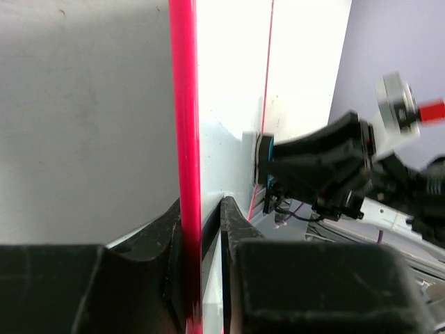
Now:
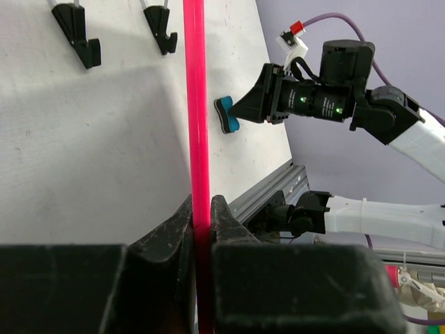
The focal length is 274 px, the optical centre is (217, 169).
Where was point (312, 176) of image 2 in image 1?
hidden
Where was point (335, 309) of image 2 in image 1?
on the gripper
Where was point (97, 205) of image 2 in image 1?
[143, 126]
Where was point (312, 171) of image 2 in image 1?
hidden
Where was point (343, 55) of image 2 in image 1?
moved
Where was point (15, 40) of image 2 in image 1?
out of view
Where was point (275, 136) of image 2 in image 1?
[324, 96]
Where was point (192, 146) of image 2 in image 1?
moved
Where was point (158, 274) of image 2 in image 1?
on the gripper
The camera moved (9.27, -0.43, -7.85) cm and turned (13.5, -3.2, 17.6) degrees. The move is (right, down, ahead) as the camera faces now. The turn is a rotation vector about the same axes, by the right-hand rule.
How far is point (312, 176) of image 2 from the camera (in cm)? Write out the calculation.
Match in image 1: hidden, so can't triangulate
Depth ≈ 86.4 cm
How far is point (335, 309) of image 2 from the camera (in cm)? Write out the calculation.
Match in image 1: it moves with the camera, so can't triangulate
Depth ≈ 2.9 cm
